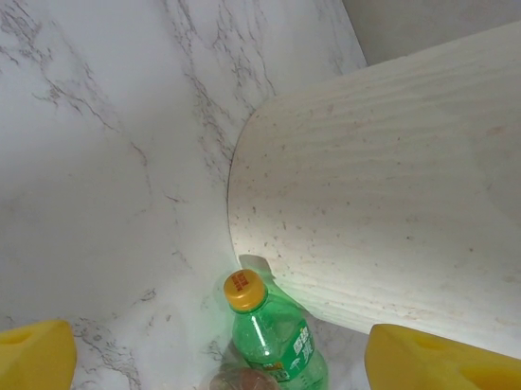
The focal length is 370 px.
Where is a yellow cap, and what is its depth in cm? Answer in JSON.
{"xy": [243, 286], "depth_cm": 27.8}
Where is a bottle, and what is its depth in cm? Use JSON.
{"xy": [271, 333], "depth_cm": 29.3}
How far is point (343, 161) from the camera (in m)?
0.242
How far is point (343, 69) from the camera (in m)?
0.471
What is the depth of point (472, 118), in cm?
19.3
